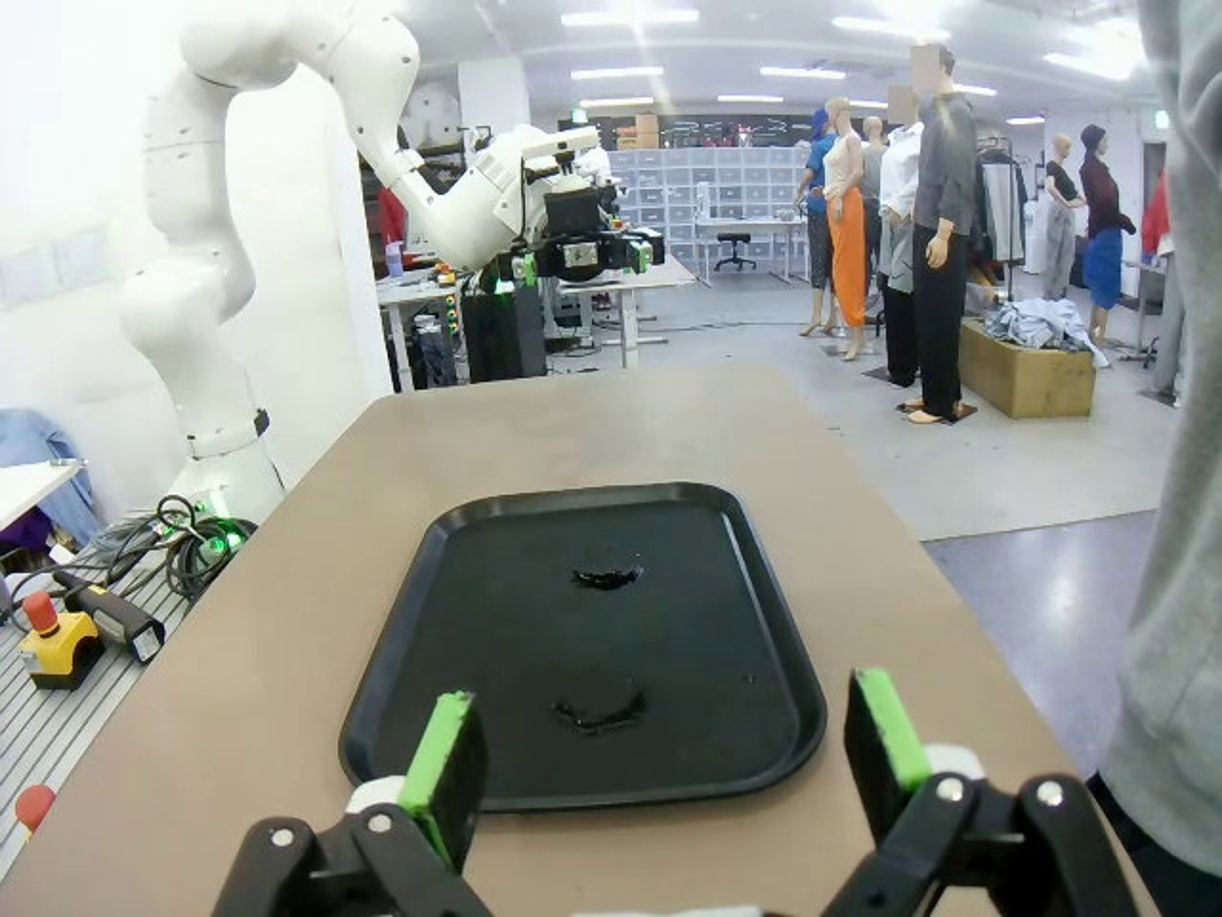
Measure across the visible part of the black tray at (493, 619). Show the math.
True size ≈ 26.6 cm
Edges: (367, 668), (795, 630)
Apparent size = √((795 − 367)² + (668 − 630)²) = 430 px
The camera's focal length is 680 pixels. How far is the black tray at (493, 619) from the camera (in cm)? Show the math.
Distance from the camera = focal length × true size ÷ apparent size = 680 × 26.6 ÷ 430 = 42.1 cm
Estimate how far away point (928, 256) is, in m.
2.688
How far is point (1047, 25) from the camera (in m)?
3.614
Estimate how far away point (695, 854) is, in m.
0.276
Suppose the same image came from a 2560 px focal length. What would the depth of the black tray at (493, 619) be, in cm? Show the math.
Distance from the camera = focal length × true size ÷ apparent size = 2560 × 26.6 ÷ 430 = 158.4 cm
